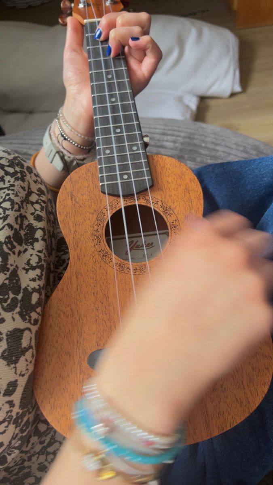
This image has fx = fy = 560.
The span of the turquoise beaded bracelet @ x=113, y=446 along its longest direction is 0.069 metres.
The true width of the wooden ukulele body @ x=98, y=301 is 0.188 metres.
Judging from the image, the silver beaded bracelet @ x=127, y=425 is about 0.068 metres long.
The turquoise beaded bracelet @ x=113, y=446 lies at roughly 0.366 metres from the camera.
